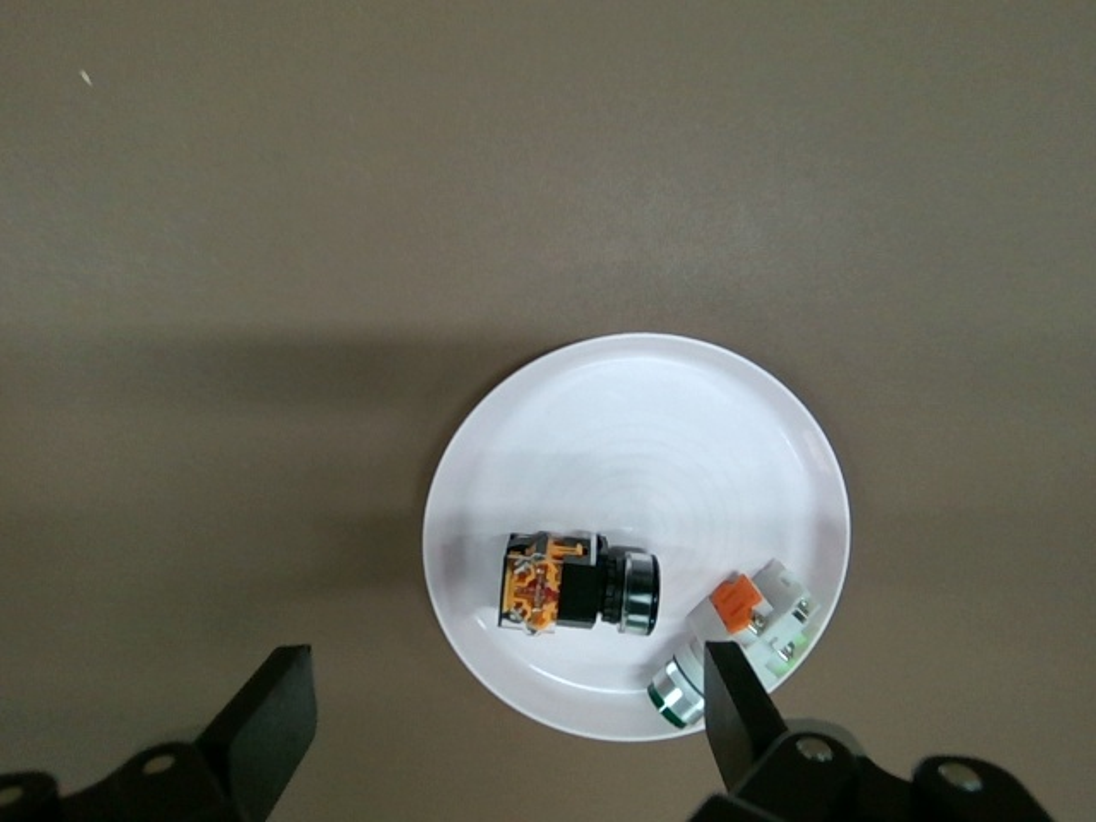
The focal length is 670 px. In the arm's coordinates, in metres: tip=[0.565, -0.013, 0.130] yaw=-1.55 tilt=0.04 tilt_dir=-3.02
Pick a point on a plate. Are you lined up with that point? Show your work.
Plate: pixel (660, 444)
Going straight down, the gripper lands at: (523, 500)
Gap right in the picture ≈ 0.062 m
Gap up in the picture ≈ 0.025 m
Picture right, in the arm's axes = (cos(yaw), sin(yaw)) = (cos(-1.55), sin(-1.55)) = (0.021, -1.000)
Picture up, in the arm's axes = (-sin(yaw), cos(yaw)) = (1.000, 0.021)
Move = gap right × picture right + gap up × picture up = 0.062 × (0.021, -1.000) + 0.025 × (1.000, 0.021) = (0.026, -0.061) m
Target = tip + move = (0.565, -0.013) + (0.026, -0.061) = (0.591, -0.074) m
Distance to move = √(0.026² + (-0.061)²) = 0.066 m
Lined up (within 0.02 m)? 0.066 ≥ 0.02, so no
